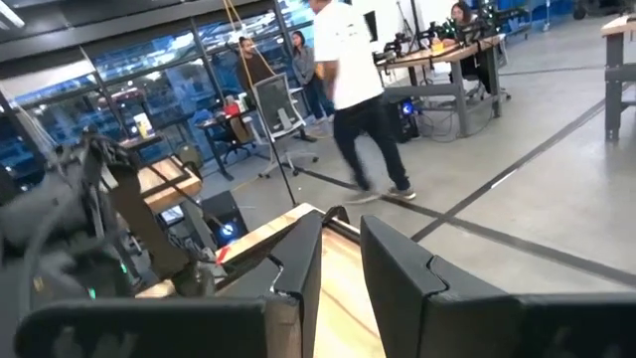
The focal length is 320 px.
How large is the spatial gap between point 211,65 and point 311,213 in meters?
4.287

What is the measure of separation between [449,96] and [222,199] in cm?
274.5

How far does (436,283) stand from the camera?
0.064m

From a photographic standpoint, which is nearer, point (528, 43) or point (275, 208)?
point (275, 208)

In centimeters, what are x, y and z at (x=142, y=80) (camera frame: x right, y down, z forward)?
(-230.1, -127.8, 428.2)

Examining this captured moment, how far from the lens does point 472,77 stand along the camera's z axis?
134.51 inches

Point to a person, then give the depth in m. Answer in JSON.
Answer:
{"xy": [350, 90], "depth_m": 2.292}

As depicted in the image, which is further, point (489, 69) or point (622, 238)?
point (489, 69)

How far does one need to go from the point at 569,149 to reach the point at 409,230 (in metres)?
1.467

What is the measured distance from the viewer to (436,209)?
92.36 inches

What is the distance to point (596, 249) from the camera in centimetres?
159.2

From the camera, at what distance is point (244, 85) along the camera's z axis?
457.3 centimetres

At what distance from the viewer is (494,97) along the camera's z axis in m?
3.411

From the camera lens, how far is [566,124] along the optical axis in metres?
2.886

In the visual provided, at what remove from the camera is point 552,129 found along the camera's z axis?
287.4cm

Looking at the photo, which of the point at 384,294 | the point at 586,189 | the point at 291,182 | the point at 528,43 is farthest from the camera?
the point at 528,43

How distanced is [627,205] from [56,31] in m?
5.522

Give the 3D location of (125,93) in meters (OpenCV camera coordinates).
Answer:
(-2.497, -1.081, 4.230)
